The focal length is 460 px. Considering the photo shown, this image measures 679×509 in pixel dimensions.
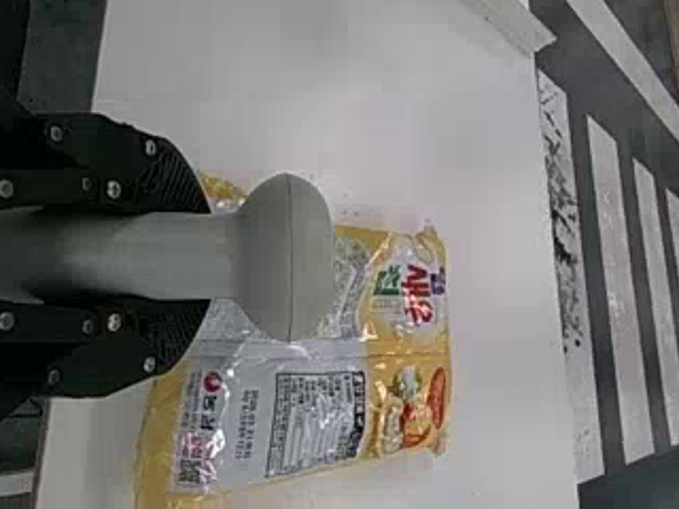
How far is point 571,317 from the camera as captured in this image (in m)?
2.435

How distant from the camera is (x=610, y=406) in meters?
2.589

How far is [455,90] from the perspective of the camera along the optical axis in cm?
54.2

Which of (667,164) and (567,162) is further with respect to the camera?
(667,164)

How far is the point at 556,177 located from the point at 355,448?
2690mm

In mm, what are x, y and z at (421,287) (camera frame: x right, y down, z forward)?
(61, 24, 340)

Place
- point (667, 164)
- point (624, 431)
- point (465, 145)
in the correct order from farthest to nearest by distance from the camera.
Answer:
point (667, 164)
point (624, 431)
point (465, 145)

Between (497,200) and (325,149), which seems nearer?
(325,149)

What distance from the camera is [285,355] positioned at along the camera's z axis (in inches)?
10.16

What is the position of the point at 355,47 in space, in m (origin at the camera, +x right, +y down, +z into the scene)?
(0.015, -0.195, 0.432)

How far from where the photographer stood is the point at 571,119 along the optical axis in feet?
9.537

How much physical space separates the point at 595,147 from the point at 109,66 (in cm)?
347.2

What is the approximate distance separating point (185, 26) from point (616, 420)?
3081mm

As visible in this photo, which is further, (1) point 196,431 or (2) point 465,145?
(2) point 465,145

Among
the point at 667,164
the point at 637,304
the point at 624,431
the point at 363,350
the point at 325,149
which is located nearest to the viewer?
the point at 363,350

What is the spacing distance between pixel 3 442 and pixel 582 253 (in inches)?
108.52

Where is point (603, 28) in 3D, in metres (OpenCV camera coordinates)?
(2.208, -1.891, 3.757)

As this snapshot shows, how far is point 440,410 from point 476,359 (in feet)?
0.499

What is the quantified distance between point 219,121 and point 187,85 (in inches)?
1.19

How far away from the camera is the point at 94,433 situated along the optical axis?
229 millimetres

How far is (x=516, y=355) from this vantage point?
534 millimetres

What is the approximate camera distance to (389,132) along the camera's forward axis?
447mm

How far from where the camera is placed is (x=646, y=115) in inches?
167.13
